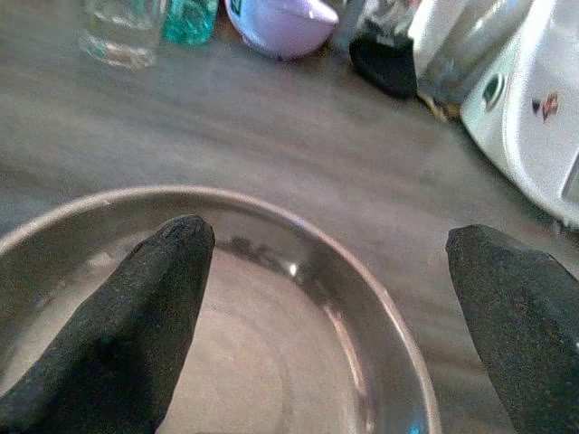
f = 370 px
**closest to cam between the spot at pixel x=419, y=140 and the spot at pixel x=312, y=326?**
spot at pixel x=312, y=326

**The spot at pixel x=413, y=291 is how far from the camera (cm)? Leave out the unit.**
21.8

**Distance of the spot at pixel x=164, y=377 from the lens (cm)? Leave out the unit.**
7.1

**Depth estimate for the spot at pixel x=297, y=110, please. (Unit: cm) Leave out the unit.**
34.7

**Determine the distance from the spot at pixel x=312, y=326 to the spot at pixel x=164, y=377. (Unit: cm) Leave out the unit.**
9.7

